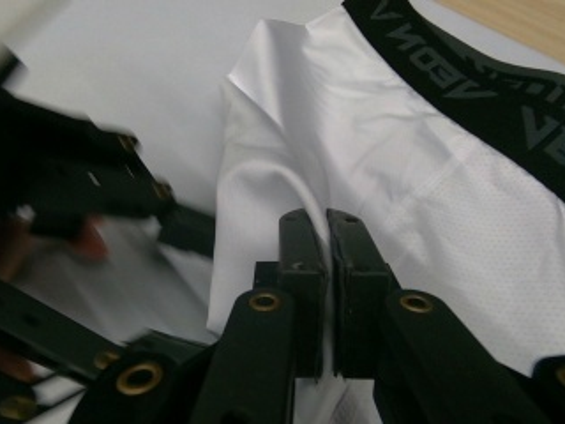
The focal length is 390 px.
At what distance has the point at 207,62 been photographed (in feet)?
0.79

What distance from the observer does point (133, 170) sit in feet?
0.49

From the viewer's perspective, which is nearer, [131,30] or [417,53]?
[417,53]

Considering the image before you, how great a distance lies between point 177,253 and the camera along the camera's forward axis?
0.594 ft

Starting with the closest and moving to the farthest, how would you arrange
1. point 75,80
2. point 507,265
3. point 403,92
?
point 507,265
point 403,92
point 75,80

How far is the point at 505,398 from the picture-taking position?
1.86 inches

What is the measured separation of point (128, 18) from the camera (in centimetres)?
27.0

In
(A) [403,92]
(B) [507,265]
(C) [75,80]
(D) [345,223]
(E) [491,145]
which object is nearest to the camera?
(D) [345,223]

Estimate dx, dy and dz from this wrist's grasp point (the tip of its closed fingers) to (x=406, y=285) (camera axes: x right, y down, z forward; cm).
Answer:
(4.5, 2.5, 5.1)

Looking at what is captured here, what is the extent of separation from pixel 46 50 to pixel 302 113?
0.19 metres

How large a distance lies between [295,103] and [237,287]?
0.375 feet

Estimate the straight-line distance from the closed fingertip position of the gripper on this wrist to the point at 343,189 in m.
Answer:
0.08

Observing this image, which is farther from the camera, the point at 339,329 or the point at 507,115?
the point at 507,115

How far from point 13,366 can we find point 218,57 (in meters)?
0.20

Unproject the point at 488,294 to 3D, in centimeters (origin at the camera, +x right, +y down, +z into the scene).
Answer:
(8.6, 3.4, 16.1)

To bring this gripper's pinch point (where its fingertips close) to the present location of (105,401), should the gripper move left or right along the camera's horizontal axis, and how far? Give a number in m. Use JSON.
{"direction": "left", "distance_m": 0.031}

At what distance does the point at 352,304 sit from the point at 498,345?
0.11 m

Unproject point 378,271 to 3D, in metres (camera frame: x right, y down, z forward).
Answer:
(0.019, 0.011, 0.075)

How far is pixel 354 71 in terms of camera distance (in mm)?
226

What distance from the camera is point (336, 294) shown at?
0.266 ft

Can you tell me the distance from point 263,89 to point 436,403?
0.18m

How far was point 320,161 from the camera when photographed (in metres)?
0.20

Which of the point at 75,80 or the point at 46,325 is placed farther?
the point at 75,80

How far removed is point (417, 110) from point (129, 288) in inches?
6.81

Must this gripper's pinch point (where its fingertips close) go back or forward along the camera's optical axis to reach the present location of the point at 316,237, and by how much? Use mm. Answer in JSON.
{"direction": "back", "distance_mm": 22}

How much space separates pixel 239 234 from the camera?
0.427ft

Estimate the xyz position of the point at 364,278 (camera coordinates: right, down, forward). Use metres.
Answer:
(0.016, 0.013, 0.074)
